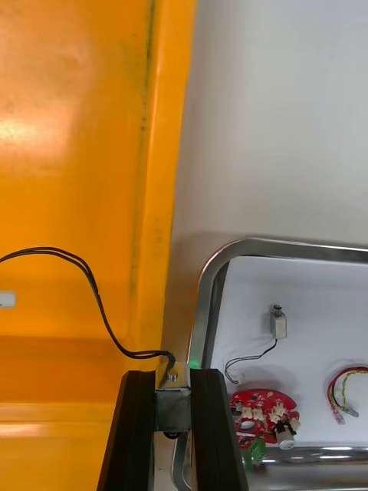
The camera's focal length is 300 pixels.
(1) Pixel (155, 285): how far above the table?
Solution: Approximately 6.8 cm
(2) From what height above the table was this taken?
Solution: Approximately 23.1 cm
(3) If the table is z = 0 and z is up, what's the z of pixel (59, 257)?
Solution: Approximately 0.0 cm
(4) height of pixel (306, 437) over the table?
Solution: Approximately 0.0 cm
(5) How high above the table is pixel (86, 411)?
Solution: Approximately 6.7 cm
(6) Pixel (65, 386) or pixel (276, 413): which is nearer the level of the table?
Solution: Pixel (276, 413)
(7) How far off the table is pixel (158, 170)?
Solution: Approximately 6.8 cm
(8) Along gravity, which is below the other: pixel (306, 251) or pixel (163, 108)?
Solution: Pixel (306, 251)
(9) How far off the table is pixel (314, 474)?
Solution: Approximately 1.5 cm
